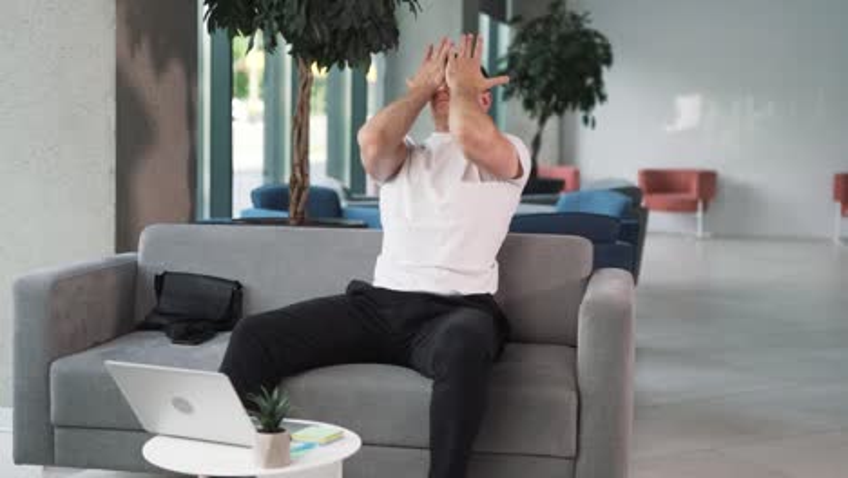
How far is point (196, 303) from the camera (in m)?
4.527
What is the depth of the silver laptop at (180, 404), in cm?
288.3
